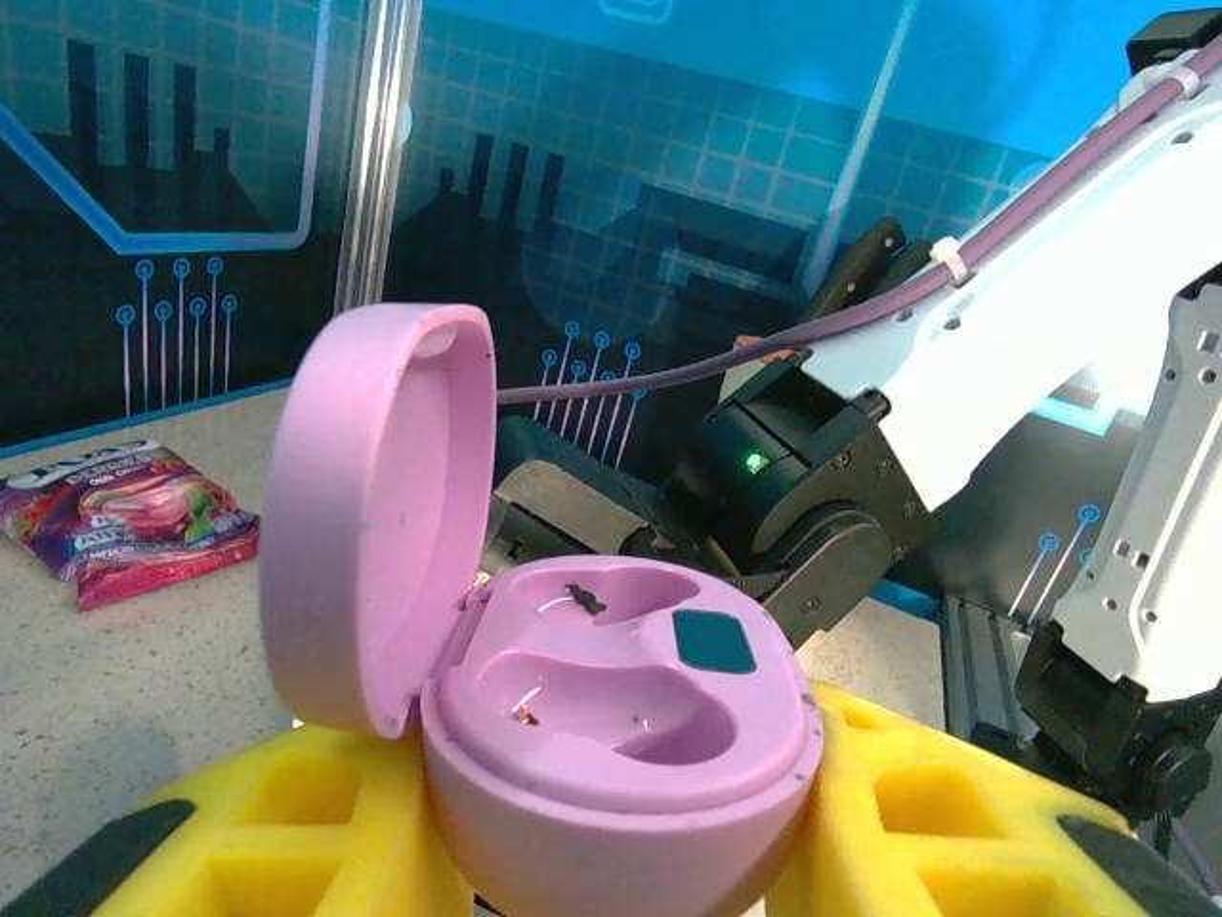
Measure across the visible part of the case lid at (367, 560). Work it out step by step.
True size ~ 3.7 cm
Edge pixels: (342, 728), (406, 307)
Apparent size = sqrt((406 - 342)**2 + (728 - 307)**2) = 426 px
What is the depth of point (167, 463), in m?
0.53
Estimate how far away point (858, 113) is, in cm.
66.0
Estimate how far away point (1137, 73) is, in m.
0.28
